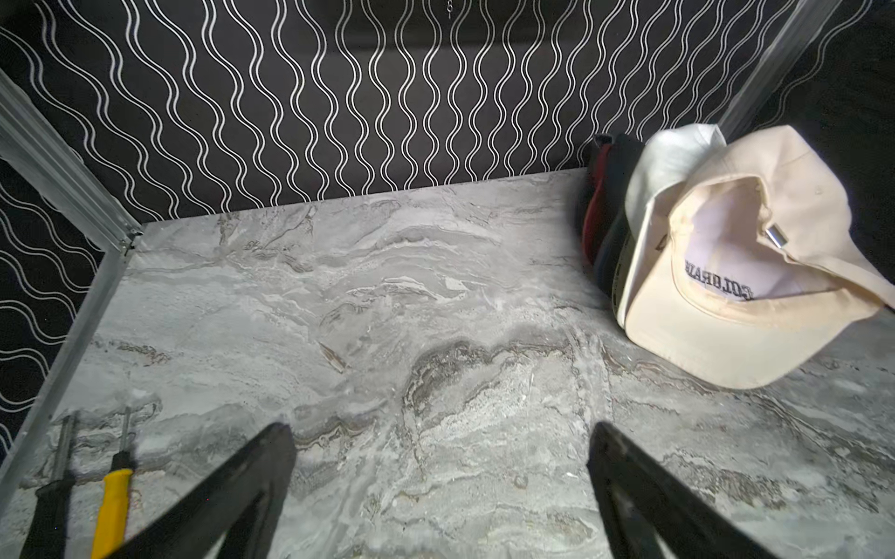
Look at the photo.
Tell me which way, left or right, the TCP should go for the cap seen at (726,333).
right
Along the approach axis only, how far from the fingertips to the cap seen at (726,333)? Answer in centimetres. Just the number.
21.3
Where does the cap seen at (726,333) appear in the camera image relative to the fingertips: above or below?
above
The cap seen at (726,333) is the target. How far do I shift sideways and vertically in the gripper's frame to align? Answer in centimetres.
right: 31.7 and down: 13.2
